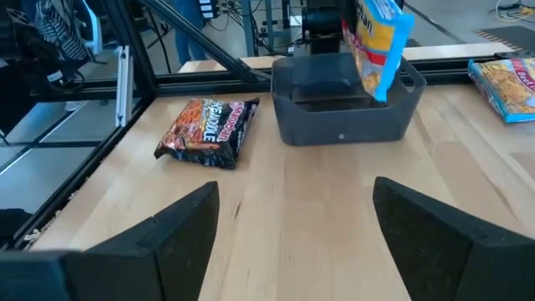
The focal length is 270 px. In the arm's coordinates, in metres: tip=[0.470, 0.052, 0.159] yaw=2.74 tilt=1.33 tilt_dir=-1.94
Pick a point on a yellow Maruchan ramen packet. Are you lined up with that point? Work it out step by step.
Yellow Maruchan ramen packet: pixel (380, 42)
Where the gripper would land if it went straight down: below the image
Gap right in the image ≈ 0.104 m
Gap up in the image ≈ 0.205 m
Image right, in the arm's axes = (cos(yaw), sin(yaw)) = (cos(2.74), sin(2.74)) = (-0.920, 0.391)
Image up, in the arm's axes = (-sin(yaw), cos(yaw)) = (-0.391, -0.920)
Move = gap right × image right + gap up × image up = 0.104 × (-0.920, 0.391) + 0.205 × (-0.391, -0.920) = (-0.176, -0.148) m
New position = tip + move = (0.470, 0.052) + (-0.176, -0.148) = (0.294, -0.096) m
Length of the move = √((-0.176)² + (-0.148)²) = 0.230 m
Lined up (within 0.02 m)? 0.230 ≥ 0.02, so no
